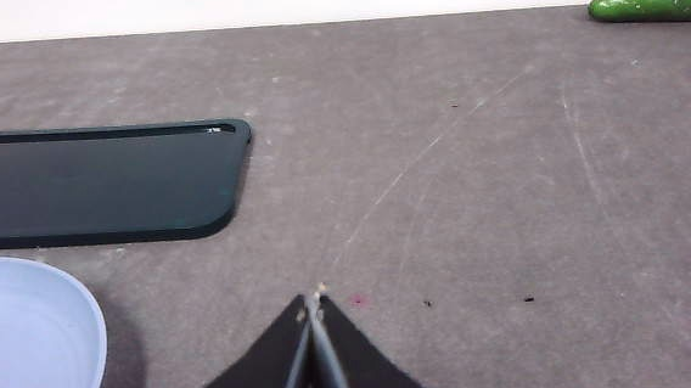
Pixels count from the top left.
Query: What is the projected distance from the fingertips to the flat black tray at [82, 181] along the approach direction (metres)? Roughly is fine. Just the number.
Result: 0.28
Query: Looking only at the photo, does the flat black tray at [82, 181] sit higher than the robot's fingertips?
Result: yes
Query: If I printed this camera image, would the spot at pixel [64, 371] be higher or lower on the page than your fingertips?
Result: lower
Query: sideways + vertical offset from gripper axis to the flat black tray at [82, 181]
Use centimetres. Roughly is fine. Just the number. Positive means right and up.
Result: (-17, -6)
